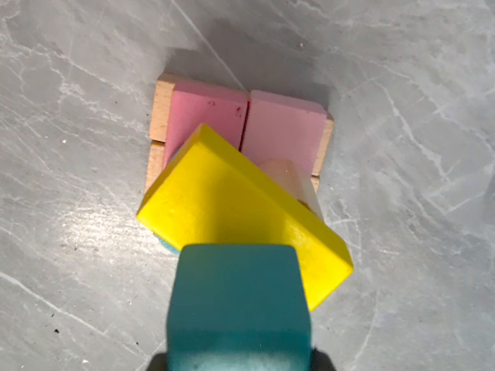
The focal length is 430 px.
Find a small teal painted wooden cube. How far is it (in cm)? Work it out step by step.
Location: (240, 313)
Edges: (167, 347), (310, 347)
Size in pixels = 310 - 167 = 143 px
Real size ≈ 2.8 cm
Depth = focal length × real size / size in pixels = 430 × 2.8 / 143 = 8.4 cm
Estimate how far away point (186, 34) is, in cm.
18.1
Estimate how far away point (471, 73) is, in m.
0.185
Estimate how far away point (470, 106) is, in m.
0.189
